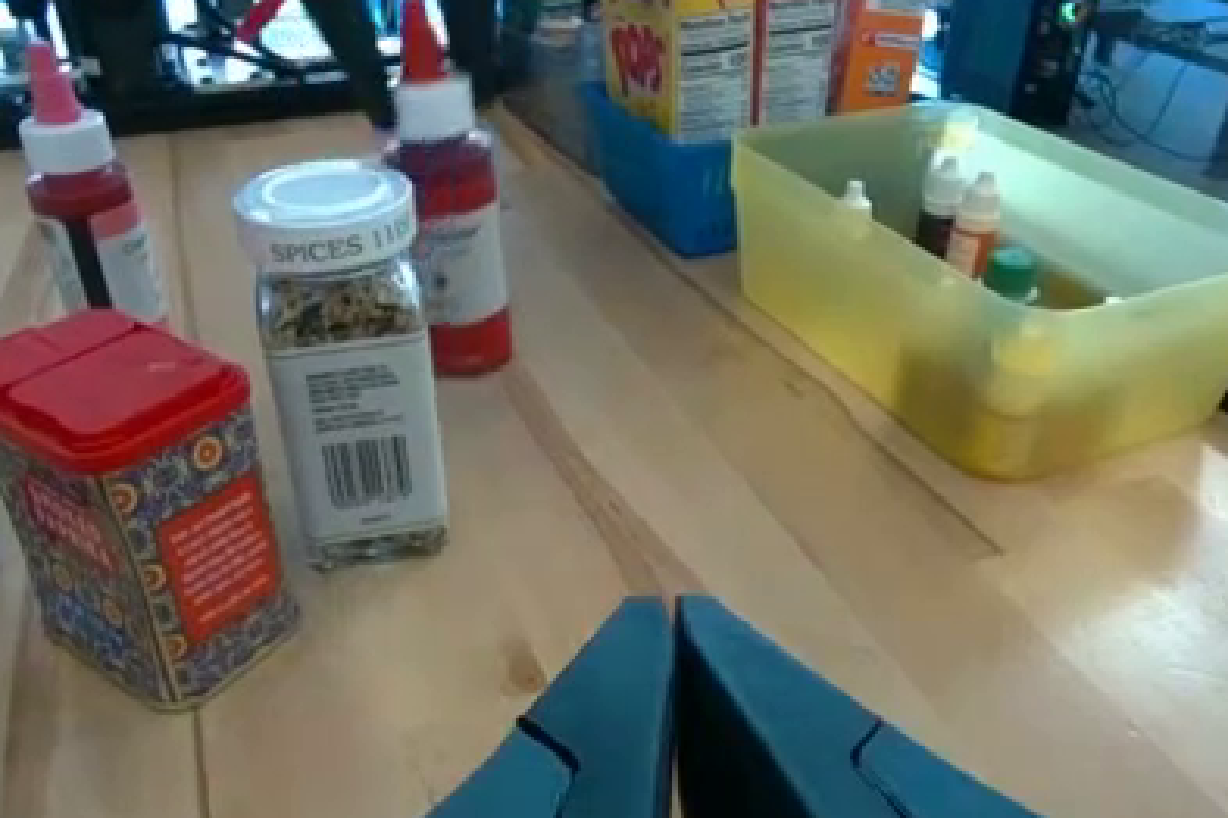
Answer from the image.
Ignore everything else; how wide is the spice jar at (326,213)? In cm, please. Answer in JSON. -> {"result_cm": 4.0}
Between the spice jar at (326,213) and the yellow plastic tray at (1026,388), which is nearer the lens? Answer in JSON. -> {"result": "spice jar"}
From where this photo was taken, how far away is the red-lidded paprika tin at (104,404)? In cm, please. Answer in JSON. -> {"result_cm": 22.2}
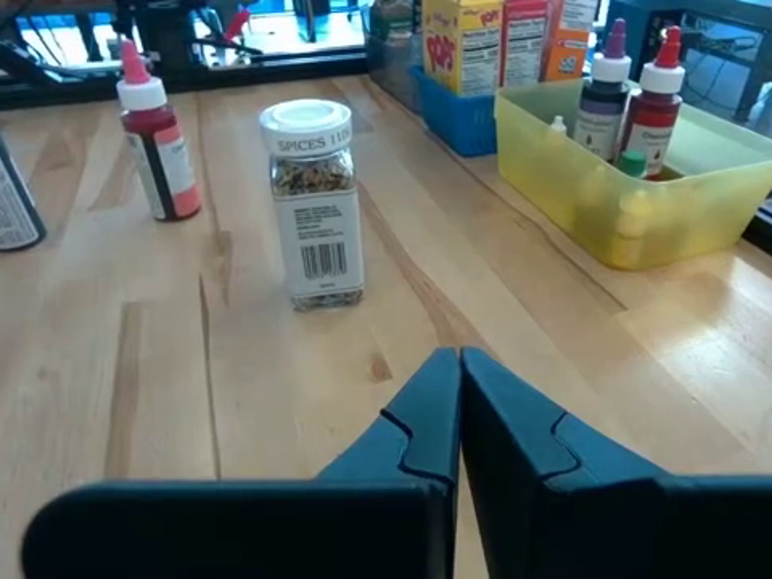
Between the yellow tray at (644,224) and the spice jar at (304,126), which is nearer the lens? Answer in JSON. -> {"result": "spice jar"}
